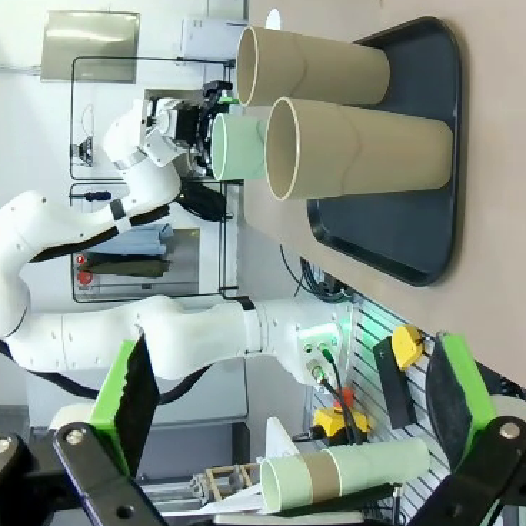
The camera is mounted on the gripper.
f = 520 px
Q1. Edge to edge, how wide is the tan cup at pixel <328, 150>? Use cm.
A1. 7.1

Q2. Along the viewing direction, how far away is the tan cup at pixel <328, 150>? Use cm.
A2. 39.8

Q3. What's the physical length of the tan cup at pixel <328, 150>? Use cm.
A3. 16.9

